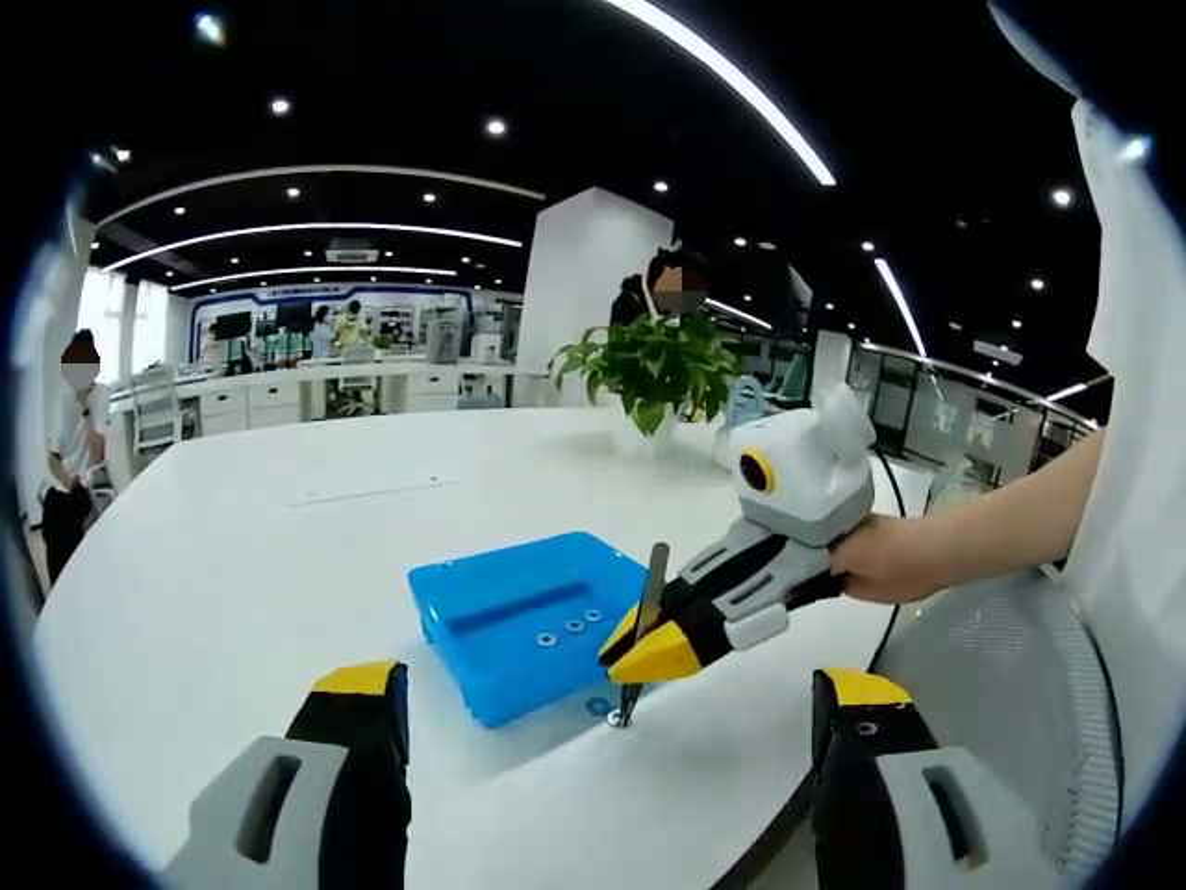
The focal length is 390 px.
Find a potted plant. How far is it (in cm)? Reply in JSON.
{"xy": [653, 368], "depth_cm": 68.7}
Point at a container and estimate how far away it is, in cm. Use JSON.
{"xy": [488, 605], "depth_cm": 29.6}
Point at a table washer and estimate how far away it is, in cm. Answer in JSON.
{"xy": [619, 711], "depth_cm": 21.3}
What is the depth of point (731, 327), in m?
4.466
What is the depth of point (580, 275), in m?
2.665
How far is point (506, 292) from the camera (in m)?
4.885
